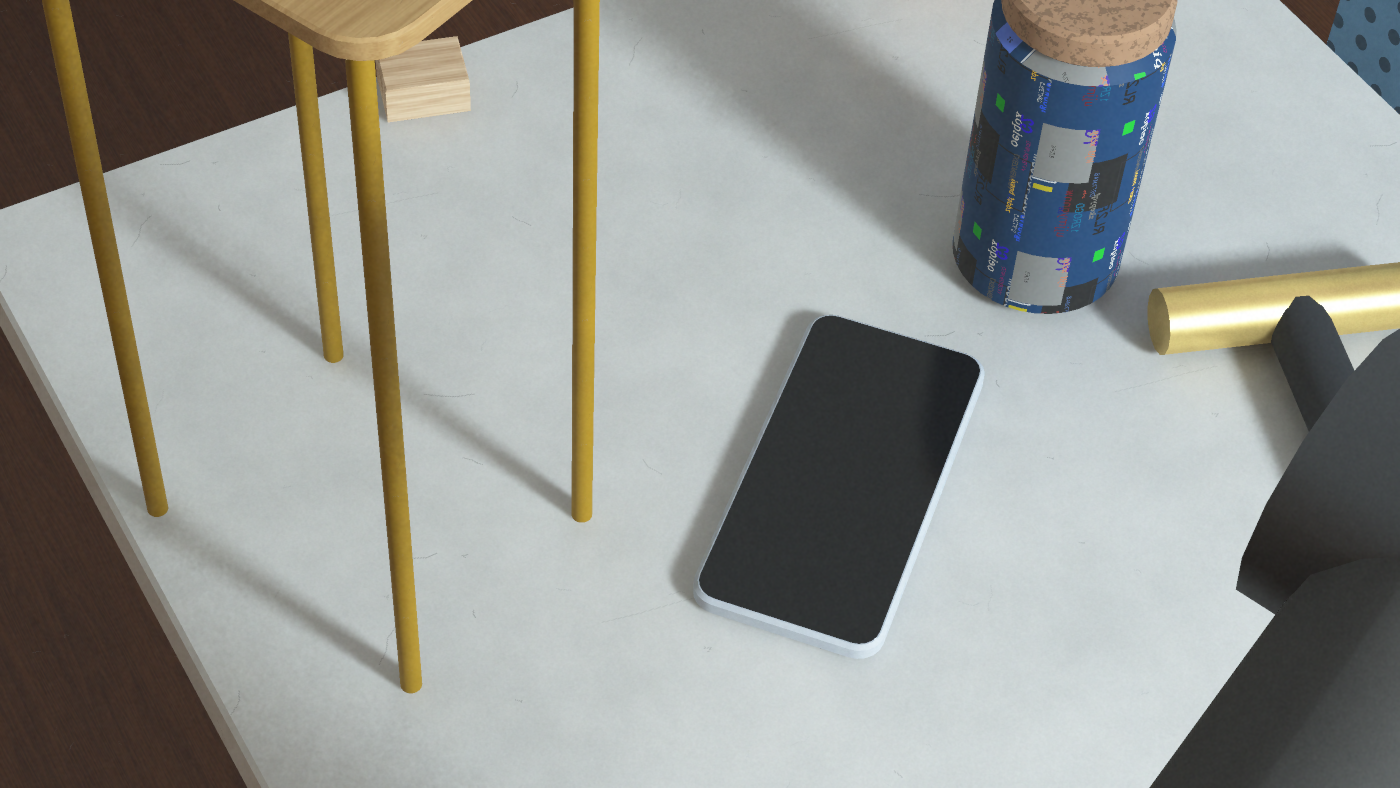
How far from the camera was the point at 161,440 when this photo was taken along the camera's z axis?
96.6 cm

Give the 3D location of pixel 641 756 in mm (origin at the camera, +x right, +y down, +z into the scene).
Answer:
(-20, 126, 886)

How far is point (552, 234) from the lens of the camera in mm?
1043

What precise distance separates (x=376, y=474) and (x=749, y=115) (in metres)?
0.245

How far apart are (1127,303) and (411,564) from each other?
0.340m

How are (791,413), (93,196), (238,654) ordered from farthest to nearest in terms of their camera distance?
1. (791,413)
2. (238,654)
3. (93,196)

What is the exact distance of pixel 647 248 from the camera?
40.95 inches

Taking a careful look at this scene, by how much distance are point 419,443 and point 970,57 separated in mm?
318

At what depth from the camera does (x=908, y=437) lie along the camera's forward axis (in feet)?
3.188

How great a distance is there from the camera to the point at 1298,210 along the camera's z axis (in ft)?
3.509

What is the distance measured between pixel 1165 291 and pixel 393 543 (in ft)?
1.122

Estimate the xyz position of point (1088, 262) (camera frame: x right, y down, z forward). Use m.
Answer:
(0.152, -0.051, 0.999)

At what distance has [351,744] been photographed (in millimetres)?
884

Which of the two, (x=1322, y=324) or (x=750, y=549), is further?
(x=1322, y=324)

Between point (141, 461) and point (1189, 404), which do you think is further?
point (1189, 404)

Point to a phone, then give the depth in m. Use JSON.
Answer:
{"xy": [840, 487], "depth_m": 0.955}

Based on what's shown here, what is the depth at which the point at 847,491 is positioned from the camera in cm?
95.4

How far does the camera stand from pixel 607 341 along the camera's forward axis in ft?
3.305
